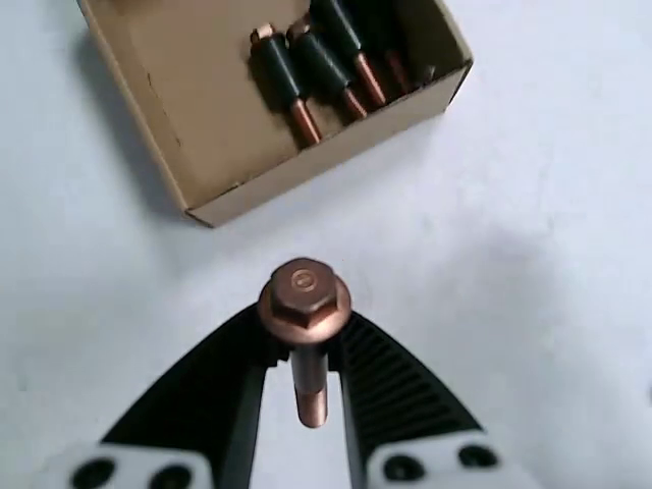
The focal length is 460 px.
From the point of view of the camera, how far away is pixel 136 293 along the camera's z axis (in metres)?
0.268

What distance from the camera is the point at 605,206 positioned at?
265 mm

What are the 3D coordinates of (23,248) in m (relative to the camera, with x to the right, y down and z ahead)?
(-0.181, 0.002, 0.276)

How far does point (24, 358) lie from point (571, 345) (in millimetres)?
306

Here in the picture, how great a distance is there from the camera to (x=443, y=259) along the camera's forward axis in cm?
26.4

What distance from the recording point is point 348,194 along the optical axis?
0.273m

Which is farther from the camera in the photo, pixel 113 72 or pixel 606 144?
pixel 606 144

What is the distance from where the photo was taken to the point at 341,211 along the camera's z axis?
272 millimetres

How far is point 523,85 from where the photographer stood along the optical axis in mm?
279

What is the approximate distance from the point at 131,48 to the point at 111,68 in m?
0.062

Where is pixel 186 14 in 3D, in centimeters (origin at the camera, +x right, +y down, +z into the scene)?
(-8.8, -14.5, 29.3)

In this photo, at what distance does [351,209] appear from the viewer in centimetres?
27.2

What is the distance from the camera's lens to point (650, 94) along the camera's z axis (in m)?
0.274

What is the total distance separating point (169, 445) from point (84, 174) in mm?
247

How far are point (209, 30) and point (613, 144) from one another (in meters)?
0.255

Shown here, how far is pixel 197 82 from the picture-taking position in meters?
0.286

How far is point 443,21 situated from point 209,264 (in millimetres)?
179

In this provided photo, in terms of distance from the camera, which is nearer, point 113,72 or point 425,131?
point 113,72

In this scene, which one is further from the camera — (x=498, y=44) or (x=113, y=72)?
(x=498, y=44)

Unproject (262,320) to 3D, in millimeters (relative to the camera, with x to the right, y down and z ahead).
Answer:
(-16, 19, 115)

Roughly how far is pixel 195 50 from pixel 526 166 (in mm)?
214
